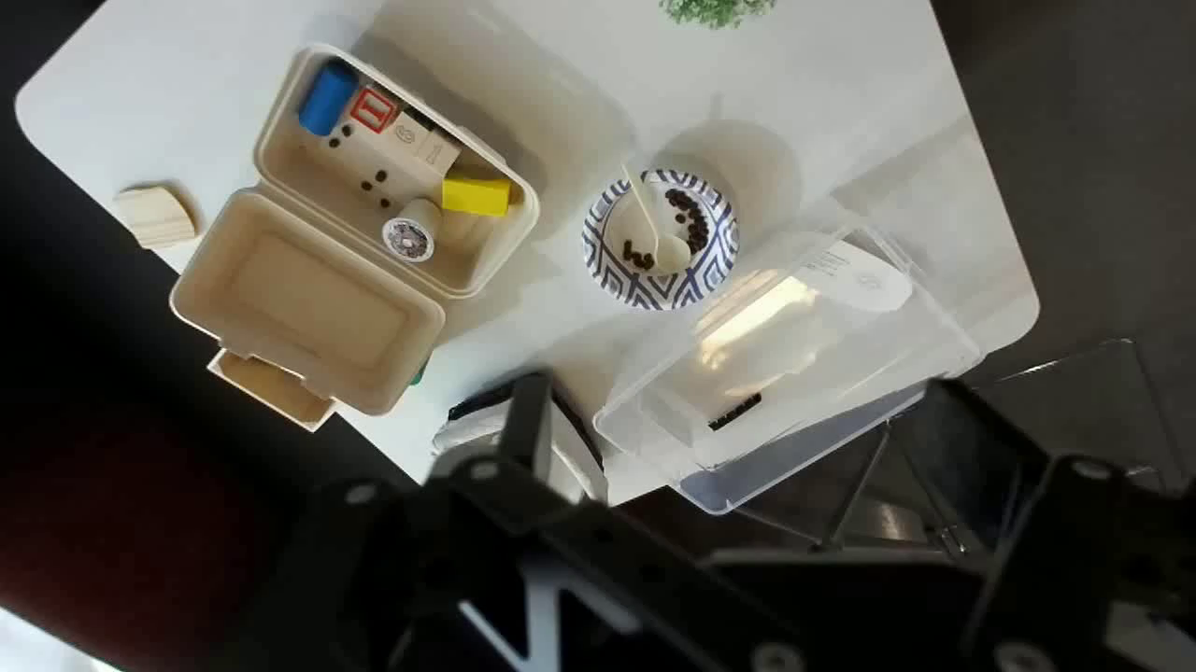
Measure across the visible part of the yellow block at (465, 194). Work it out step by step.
True size ≈ 6.1 cm
Edges: (442, 193), (508, 198)
Size in the image = sqrt((508 - 442)^2 + (198 - 193)^2) = 66 px
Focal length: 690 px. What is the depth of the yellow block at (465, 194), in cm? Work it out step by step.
Depth = focal length * true size / size in the image = 690 * 6.1 / 66 = 63.8 cm
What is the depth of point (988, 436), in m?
0.132
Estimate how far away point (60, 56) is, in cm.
62.2
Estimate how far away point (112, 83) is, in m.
0.632
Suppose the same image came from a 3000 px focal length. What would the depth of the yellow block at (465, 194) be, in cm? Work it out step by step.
Depth = focal length * true size / size in the image = 3000 * 6.1 / 66 = 277.3 cm
